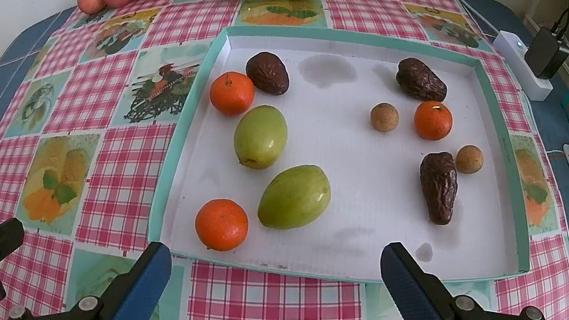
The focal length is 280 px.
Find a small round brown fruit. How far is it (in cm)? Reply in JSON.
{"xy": [384, 117], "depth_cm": 21.5}
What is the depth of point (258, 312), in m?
0.173
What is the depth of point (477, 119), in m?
0.230
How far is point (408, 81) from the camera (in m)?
0.227
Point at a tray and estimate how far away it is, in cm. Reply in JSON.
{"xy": [342, 72], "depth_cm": 26.2}
